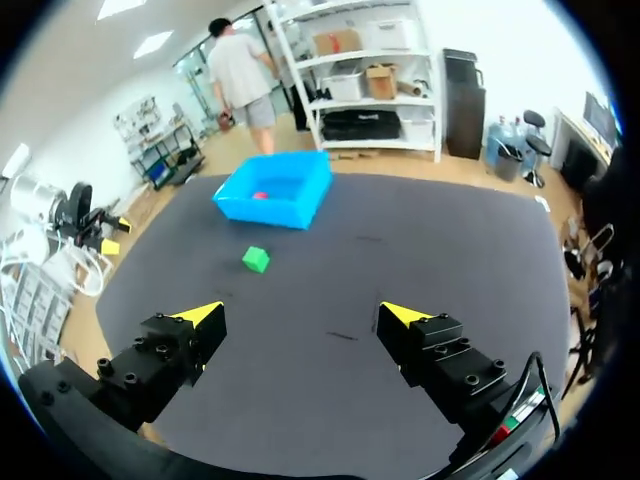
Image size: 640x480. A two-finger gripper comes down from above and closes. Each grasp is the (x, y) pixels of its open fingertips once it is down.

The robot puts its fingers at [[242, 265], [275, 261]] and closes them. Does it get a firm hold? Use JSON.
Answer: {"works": true}

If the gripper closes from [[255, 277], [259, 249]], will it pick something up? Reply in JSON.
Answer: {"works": true}

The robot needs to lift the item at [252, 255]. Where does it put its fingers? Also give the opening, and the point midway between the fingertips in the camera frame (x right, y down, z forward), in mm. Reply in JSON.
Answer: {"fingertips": [[246, 279], [270, 245]], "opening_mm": 79, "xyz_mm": [-88, 51, 367]}

